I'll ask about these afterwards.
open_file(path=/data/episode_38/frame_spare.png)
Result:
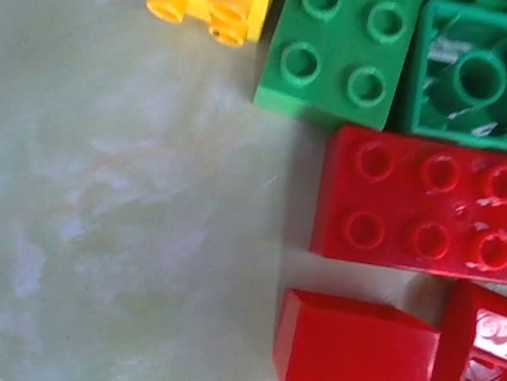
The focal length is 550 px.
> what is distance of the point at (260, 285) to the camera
14.3 centimetres
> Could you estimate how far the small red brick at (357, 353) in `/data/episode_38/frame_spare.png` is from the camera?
11.9 centimetres
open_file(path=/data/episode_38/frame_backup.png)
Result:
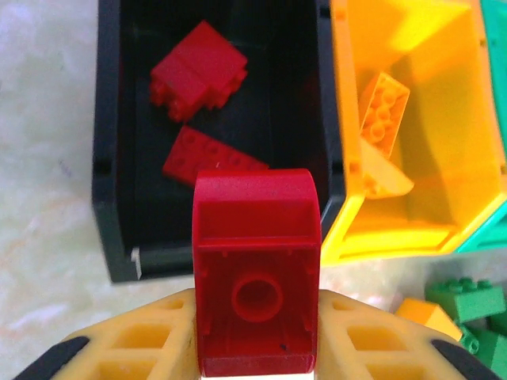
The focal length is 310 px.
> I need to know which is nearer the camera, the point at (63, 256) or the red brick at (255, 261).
the red brick at (255, 261)
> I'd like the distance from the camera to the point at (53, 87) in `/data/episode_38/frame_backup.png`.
20.0 centimetres
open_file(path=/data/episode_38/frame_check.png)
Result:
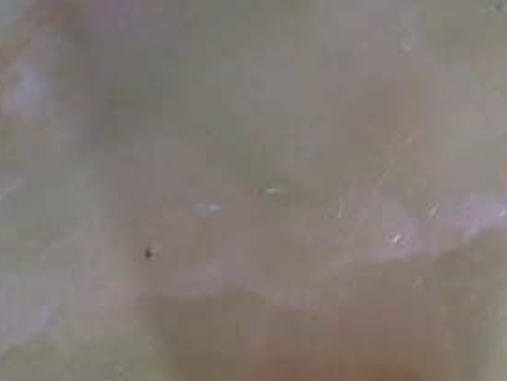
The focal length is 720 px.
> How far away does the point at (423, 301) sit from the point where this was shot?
9.2 centimetres
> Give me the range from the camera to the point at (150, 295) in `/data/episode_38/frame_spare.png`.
14.1 centimetres
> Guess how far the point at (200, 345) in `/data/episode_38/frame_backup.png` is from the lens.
7.4 centimetres
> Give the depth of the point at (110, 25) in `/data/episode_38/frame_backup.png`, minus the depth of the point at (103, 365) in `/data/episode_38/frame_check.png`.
4.2 centimetres
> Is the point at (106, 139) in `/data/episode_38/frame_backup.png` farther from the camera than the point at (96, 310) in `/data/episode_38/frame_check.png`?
yes
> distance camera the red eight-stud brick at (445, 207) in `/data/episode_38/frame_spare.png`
12.6 centimetres
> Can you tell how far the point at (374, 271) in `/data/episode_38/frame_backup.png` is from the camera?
25.4 centimetres
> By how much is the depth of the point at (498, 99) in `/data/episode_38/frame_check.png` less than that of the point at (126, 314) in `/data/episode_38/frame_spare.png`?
5.0 centimetres
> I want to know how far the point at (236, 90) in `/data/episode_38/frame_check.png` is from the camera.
9.4 centimetres
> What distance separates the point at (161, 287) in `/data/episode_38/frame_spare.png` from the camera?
14.2 centimetres
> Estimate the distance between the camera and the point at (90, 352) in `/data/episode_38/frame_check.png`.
9.7 centimetres
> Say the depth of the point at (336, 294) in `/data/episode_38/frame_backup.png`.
8.7 centimetres
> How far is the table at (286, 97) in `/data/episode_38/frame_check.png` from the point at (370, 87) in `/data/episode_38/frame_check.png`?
1.1 centimetres
